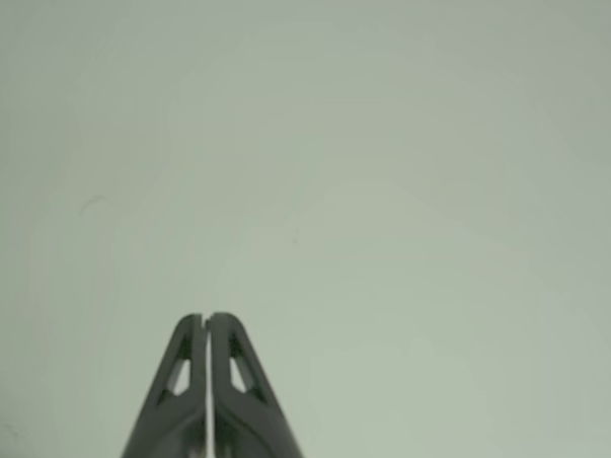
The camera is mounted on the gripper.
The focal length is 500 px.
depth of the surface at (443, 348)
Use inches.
28.0
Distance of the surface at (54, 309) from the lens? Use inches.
23.1
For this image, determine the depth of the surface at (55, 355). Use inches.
24.1
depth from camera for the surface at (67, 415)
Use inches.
25.7
